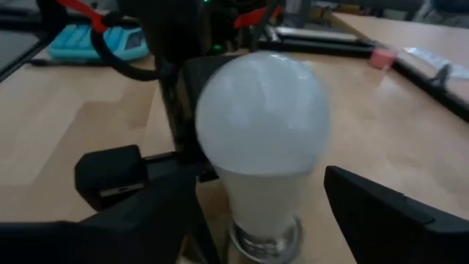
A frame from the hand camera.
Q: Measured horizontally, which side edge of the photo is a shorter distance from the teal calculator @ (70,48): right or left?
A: left
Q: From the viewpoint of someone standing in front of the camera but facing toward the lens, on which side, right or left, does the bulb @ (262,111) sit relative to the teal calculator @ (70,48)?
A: left
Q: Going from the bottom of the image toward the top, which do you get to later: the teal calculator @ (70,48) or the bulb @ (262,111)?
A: the teal calculator
